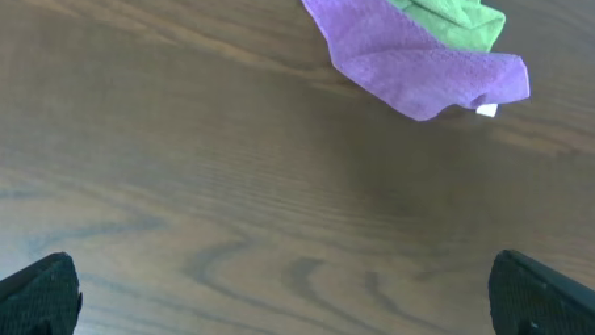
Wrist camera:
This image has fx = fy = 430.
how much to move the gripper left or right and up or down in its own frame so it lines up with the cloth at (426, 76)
Right: 0.152 metres, down: 0.064 metres.
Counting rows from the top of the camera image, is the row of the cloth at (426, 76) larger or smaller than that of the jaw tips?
Smaller.
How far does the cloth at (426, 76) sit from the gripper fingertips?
Approximately 0.389 metres.
